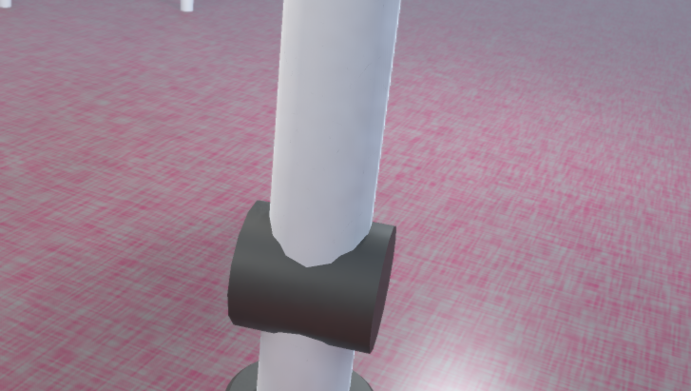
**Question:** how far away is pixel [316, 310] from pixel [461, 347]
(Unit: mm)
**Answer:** Around 267 millimeters, point to point.

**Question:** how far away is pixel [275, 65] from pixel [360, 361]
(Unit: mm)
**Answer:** Around 898 millimeters, point to point.

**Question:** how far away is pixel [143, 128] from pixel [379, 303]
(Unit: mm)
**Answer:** Around 697 millimeters, point to point.

